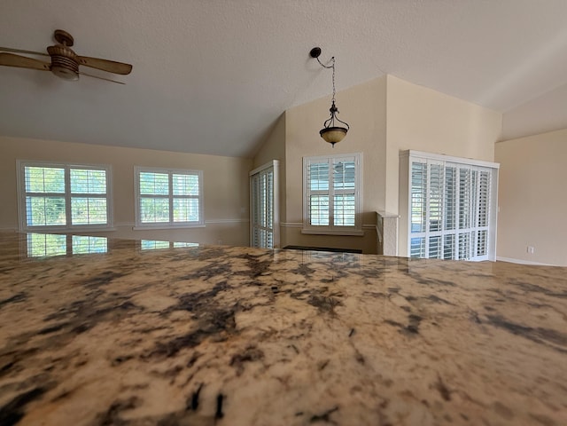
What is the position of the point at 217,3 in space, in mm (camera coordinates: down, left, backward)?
(-1959, 620, -2318)

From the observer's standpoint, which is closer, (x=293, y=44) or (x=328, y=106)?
(x=293, y=44)

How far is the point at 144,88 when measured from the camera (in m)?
3.21

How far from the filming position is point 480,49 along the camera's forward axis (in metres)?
3.07

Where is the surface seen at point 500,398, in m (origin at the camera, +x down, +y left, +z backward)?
(0.20, -0.24, -0.27)

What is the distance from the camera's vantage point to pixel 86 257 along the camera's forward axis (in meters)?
0.96

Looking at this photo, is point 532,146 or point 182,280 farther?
point 532,146

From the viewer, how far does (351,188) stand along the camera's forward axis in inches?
140

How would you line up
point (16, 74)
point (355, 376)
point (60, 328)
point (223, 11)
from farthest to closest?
point (16, 74) > point (223, 11) > point (60, 328) > point (355, 376)

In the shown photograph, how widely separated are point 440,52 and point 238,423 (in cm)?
411

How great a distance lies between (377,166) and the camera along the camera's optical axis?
134 inches

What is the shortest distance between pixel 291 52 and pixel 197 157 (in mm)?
2971

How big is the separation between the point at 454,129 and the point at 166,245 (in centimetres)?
473

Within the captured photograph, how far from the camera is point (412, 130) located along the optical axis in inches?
142

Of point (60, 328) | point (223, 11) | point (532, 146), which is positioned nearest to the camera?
point (60, 328)

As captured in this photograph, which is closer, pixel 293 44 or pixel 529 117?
pixel 293 44

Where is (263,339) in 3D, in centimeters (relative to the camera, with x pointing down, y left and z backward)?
(19, 3, -38)

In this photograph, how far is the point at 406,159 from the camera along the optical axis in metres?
3.45

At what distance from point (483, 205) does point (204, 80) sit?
4.99 meters

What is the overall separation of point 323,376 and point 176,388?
0.17 metres

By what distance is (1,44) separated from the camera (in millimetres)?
2430

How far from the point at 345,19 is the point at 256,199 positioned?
11.0ft

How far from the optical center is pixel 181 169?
196 inches
